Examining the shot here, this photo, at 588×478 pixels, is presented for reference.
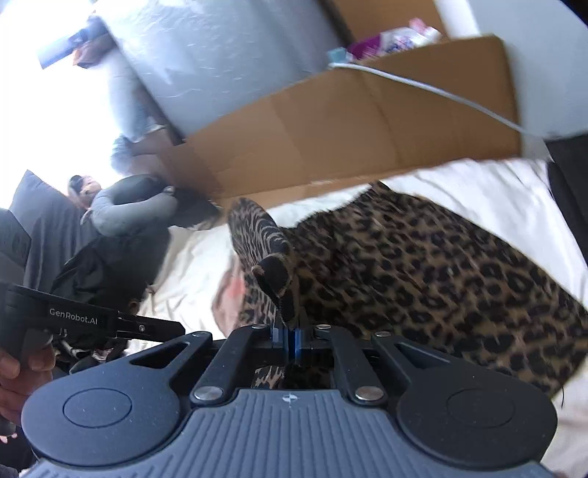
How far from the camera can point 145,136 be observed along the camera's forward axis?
636 mm

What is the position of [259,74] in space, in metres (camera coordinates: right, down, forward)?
(-0.076, -0.364, 0.474)

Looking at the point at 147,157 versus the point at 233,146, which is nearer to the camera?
the point at 233,146

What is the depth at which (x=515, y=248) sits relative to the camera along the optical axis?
21.5 centimetres

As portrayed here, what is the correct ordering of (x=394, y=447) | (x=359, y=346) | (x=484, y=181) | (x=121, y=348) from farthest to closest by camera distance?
(x=121, y=348)
(x=484, y=181)
(x=359, y=346)
(x=394, y=447)

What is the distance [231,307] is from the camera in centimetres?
38.5

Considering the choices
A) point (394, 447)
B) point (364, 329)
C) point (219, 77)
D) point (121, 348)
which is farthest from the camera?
point (219, 77)

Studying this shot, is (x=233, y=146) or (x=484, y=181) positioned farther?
(x=233, y=146)

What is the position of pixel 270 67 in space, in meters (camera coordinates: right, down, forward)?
(-0.053, -0.372, 0.459)

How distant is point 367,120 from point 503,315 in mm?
368

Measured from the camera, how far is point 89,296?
42.7 centimetres

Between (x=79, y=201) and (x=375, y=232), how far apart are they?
0.820 m

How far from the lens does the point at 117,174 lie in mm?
722

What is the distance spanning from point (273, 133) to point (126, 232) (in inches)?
15.69

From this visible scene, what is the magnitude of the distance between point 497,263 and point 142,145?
854 mm

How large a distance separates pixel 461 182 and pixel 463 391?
364 mm

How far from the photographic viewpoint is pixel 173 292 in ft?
1.586

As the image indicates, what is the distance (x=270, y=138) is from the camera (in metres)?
0.533

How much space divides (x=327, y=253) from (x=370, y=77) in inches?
11.26

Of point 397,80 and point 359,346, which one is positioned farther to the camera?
point 397,80

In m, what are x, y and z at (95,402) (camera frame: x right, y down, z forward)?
(-0.046, 0.035, 0.043)

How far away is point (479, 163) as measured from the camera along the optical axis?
32.2cm

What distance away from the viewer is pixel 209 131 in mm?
578
